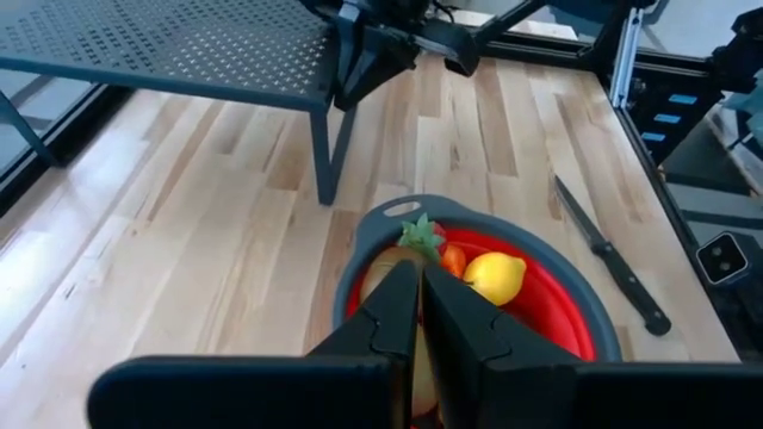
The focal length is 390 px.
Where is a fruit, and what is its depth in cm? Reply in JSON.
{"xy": [494, 274], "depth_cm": 30.7}
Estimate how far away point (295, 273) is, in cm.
37.3
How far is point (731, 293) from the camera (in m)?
0.385
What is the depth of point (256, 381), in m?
0.034
